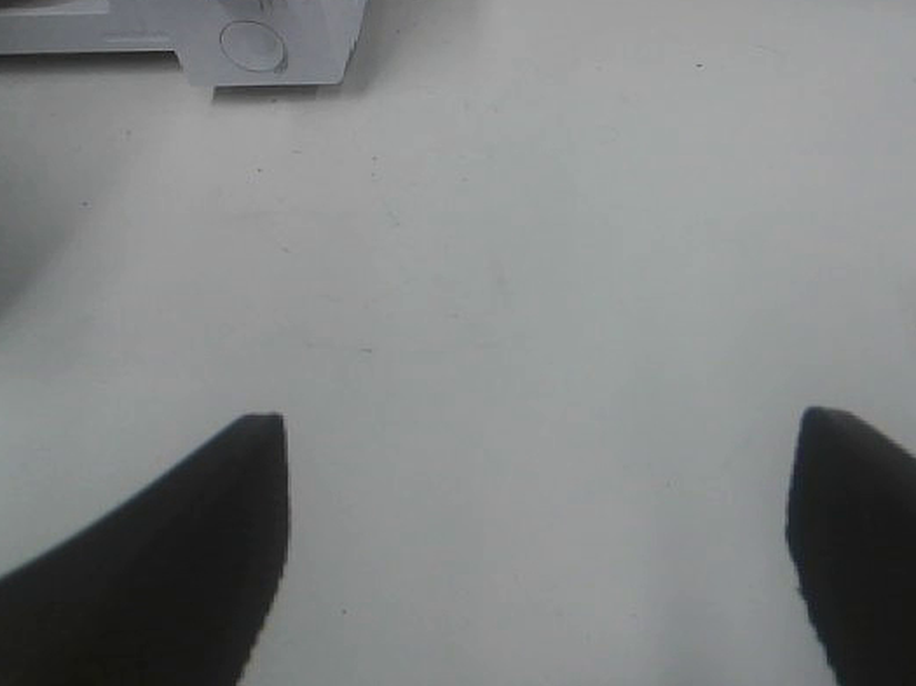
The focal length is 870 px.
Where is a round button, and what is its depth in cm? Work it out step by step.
Pixel: (253, 46)
Edges: (222, 46), (285, 46)
Span in the image = 285 - 222 = 63 px
Physical span ≈ 3.6 cm
Distance from the camera = focal length × physical span / span in the image = 870 × 3.6 / 63 = 49.7 cm
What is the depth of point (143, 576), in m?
0.079
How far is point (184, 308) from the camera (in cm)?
44.5
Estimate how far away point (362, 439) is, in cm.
39.4
